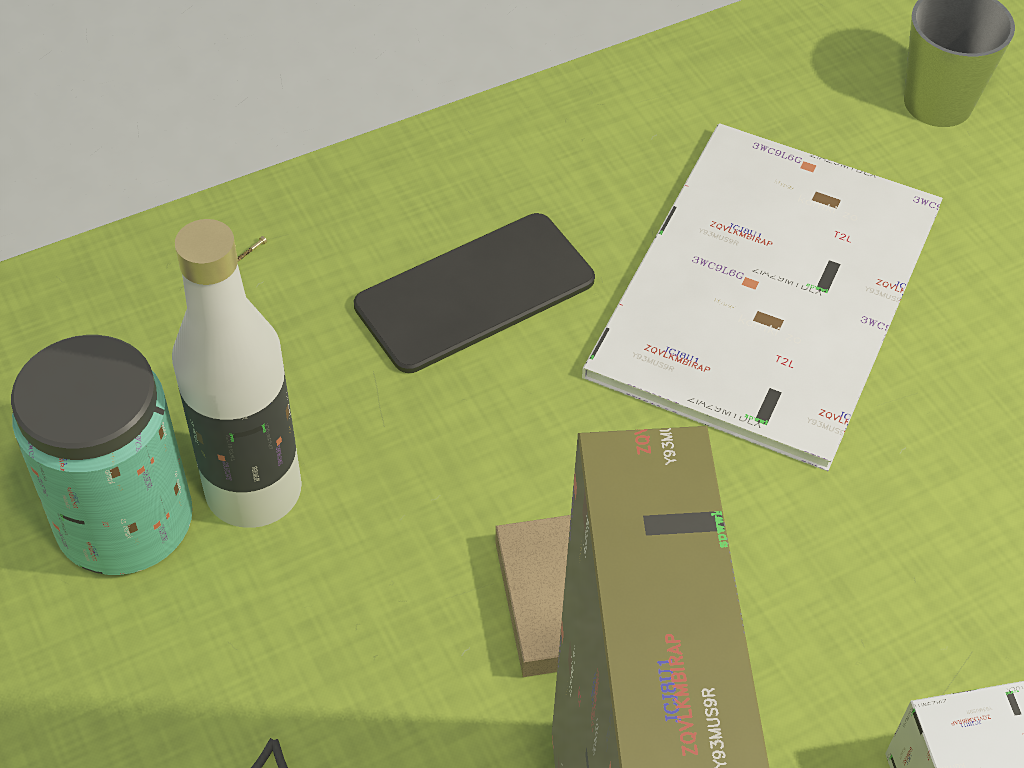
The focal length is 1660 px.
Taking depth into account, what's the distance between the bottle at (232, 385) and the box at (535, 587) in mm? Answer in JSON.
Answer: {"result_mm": 215}
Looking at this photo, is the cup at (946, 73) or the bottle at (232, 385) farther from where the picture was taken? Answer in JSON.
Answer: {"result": "cup"}
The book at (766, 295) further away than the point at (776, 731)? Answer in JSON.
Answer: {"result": true}
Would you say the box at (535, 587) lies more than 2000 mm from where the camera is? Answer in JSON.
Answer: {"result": false}
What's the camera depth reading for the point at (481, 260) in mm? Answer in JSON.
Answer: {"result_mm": 1137}
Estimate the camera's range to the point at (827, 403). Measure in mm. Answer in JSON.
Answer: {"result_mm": 1066}
